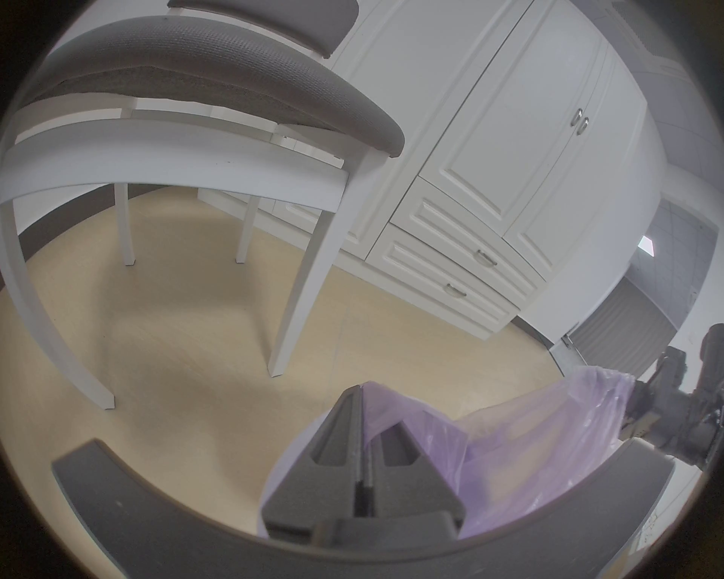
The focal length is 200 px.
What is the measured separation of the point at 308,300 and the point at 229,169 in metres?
0.171

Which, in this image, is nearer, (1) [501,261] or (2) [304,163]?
(2) [304,163]

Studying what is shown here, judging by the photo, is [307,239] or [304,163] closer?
[304,163]

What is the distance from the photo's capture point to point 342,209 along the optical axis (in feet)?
0.564

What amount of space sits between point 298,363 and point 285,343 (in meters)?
0.145

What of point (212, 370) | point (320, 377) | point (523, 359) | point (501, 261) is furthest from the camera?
point (523, 359)

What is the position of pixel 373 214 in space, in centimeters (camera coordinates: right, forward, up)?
(4.0, 64.6, 26.1)

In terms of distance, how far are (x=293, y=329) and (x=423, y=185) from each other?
574mm

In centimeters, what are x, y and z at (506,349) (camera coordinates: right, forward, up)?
(91.4, 103.2, -37.7)

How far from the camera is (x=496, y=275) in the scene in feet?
2.324

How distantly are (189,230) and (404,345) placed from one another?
2.711 feet

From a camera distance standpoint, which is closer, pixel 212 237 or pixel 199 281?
pixel 199 281

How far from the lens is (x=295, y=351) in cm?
42.8

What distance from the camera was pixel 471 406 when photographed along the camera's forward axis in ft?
1.785

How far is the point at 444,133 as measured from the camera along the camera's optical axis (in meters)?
0.469

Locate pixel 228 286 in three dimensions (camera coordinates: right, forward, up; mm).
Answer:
(-354, 457, 10)

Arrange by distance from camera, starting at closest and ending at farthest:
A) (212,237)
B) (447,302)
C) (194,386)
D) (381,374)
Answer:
(194,386) → (381,374) → (212,237) → (447,302)

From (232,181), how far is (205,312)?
0.399 m

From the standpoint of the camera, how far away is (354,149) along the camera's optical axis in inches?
5.94

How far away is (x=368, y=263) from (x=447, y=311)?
1.431 ft

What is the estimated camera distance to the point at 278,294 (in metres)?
0.529

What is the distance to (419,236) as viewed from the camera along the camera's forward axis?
66.7 cm

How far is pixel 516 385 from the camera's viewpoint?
78.2 cm
